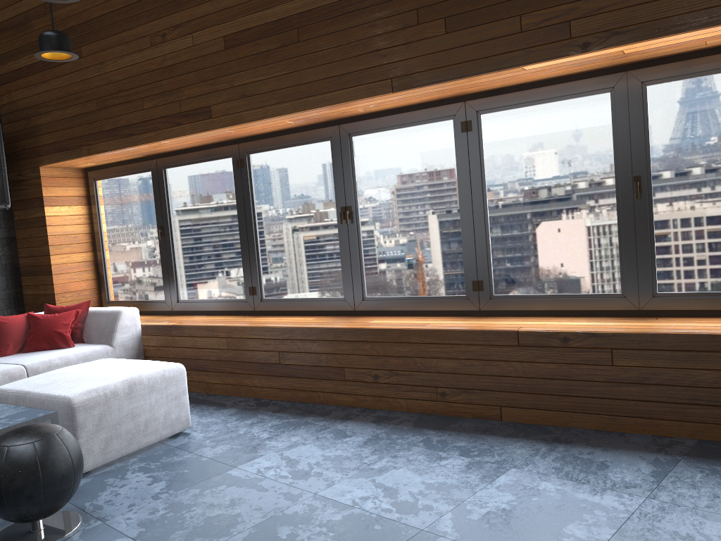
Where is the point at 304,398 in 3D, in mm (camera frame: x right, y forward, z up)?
(-387, 4318, -893)

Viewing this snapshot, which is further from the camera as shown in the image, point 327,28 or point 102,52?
point 102,52

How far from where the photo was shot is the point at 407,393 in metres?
3.89

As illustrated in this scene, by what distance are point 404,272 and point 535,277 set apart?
0.91 m

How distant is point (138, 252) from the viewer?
575 centimetres

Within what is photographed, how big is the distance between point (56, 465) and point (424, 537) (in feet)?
4.91

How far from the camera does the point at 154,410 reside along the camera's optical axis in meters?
3.63

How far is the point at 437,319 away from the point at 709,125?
1.90 m

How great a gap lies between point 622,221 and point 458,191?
1.03 m

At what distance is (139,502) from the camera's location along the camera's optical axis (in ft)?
9.48

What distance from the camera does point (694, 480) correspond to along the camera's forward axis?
2638mm

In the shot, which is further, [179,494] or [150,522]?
[179,494]

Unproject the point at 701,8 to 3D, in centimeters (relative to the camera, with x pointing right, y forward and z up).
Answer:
(157, 288, 120)

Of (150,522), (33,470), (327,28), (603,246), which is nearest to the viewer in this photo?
(33,470)

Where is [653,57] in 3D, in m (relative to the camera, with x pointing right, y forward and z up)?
(1.58, 3.36, 1.14)

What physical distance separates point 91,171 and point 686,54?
16.5 ft

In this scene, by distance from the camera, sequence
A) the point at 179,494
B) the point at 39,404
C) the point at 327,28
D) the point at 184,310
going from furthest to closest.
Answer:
the point at 184,310 → the point at 327,28 → the point at 39,404 → the point at 179,494

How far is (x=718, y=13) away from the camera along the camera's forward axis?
285 centimetres

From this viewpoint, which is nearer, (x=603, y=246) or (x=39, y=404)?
(x=39, y=404)

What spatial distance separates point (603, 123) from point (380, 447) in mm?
2218

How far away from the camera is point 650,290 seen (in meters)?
3.53

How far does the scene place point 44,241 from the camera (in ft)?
18.6

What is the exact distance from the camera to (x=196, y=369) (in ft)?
15.9
